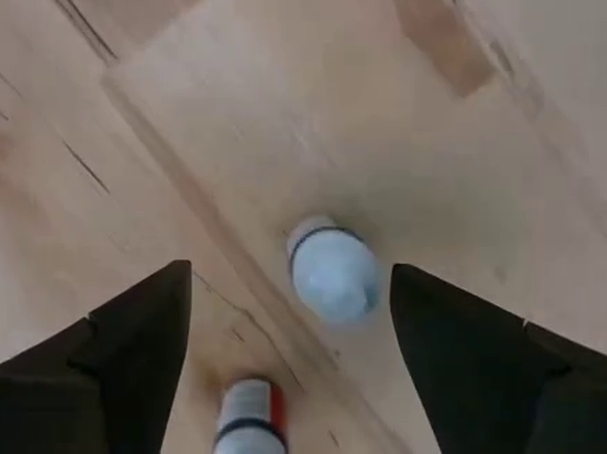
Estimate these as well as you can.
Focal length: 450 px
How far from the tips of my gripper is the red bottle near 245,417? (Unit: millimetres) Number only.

36

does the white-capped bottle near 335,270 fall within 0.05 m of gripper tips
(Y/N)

Y

